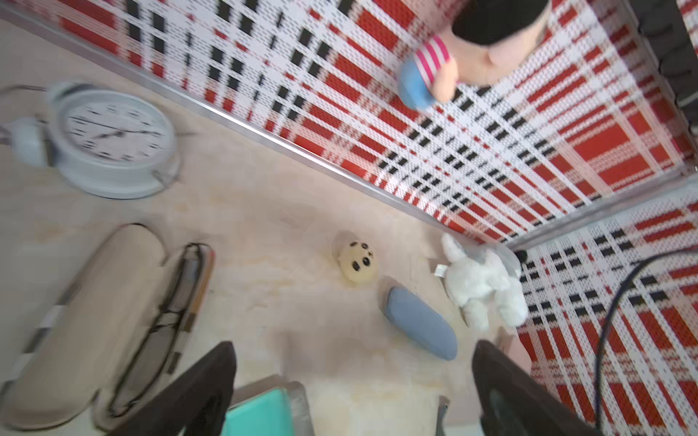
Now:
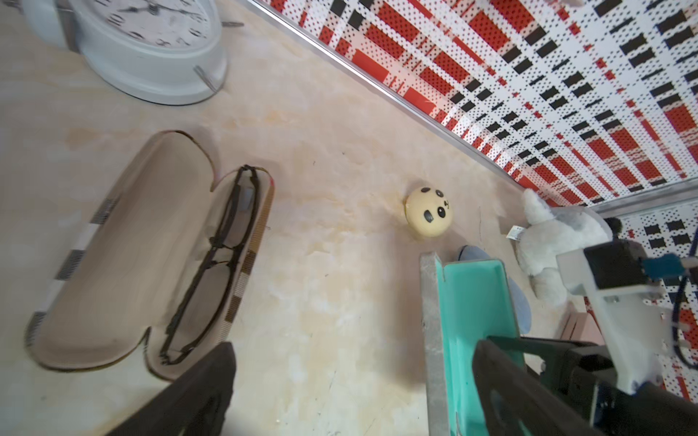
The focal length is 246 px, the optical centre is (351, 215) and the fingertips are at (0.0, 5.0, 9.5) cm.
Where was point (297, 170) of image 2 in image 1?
[240, 240]
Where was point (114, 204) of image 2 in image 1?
[77, 287]
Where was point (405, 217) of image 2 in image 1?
[338, 268]
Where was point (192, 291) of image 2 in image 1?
[139, 353]
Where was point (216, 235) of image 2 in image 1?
[163, 303]
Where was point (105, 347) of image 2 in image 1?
[60, 409]
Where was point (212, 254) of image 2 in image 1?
[158, 319]
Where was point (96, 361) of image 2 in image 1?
[52, 422]
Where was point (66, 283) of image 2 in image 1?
[33, 355]
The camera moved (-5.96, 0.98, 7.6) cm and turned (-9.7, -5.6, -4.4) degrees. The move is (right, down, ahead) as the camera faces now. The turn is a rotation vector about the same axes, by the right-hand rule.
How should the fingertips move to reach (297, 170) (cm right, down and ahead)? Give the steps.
Same point in image 1: (240, 240)
Lens distortion: small
Corrected for the turn = (240, 240) rotated by (9.7, 5.6, 4.4) degrees = (268, 191)
Disparity in x = 268 − 297 = -29 px
Pixels from centre = 268 − 351 = -83 px
Depth = (focal length × move right − pixels from centre × move ahead) ÷ disparity = (246 × (-5.96) − (-83) × 7.6) ÷ (-29) = (-1466.16 − (-630.8)) ÷ (-29) = -835.36 ÷ (-29) = 28.8 cm
Right of the camera ≈ -6.4 cm
Down from the camera ≈ -4.9 cm
Offset = (right, down, depth) − fingertips = (-6.4, -4.9, 28.8) − (0.0, 5.0, 9.5) = (-6.4, -9.9, 19.3) cm
Between the fingers? no
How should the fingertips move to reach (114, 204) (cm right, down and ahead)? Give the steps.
Same point in image 1: (77, 287)
Lens distortion: small, but non-square pixels can throw off triangulation
Estimated depth ≈ 15.4 cm
Right of the camera ≈ -15.0 cm
Down from the camera ≈ -0.7 cm
Offset = (right, down, depth) − fingertips = (-15.0, -0.7, 15.4) − (0.0, 5.0, 9.5) = (-15.0, -5.7, 5.9) cm
Between the fingers? no
